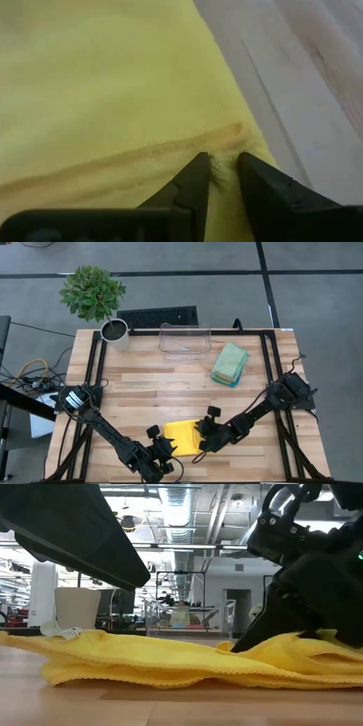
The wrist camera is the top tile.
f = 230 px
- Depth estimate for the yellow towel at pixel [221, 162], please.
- 11.0 centimeters
